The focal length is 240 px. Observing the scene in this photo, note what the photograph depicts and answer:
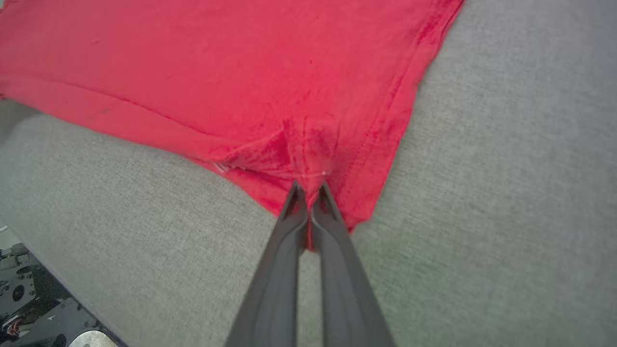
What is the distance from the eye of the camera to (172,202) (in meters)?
0.148

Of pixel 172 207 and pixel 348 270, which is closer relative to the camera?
pixel 348 270

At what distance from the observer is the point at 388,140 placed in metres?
0.137

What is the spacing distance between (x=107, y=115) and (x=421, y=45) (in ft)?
0.753

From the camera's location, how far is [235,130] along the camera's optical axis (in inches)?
6.06

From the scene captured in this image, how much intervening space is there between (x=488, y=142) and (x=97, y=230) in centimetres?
25.2

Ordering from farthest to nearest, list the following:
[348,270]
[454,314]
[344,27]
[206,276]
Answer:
[344,27] > [206,276] > [454,314] > [348,270]

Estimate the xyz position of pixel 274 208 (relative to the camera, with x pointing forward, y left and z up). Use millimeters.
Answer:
(135, 19, -22)

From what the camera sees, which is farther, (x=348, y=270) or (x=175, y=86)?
(x=175, y=86)

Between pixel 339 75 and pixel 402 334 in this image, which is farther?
pixel 339 75

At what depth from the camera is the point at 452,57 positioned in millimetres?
154

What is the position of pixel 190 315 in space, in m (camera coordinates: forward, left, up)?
(0.131, 0.066, -0.083)

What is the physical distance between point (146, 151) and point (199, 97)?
5.2cm

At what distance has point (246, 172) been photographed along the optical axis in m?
0.144

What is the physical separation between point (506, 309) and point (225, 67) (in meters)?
0.219

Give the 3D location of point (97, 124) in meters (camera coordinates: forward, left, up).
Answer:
(0.172, 0.158, 0.034)

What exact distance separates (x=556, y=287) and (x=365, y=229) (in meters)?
0.097

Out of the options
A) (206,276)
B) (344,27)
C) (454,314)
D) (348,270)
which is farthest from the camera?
(344,27)

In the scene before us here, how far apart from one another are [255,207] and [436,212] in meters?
0.100

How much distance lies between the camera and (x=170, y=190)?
15.0cm

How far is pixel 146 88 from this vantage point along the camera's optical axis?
17.2 cm

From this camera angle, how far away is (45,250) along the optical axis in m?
0.156

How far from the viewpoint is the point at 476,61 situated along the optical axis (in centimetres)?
15.2
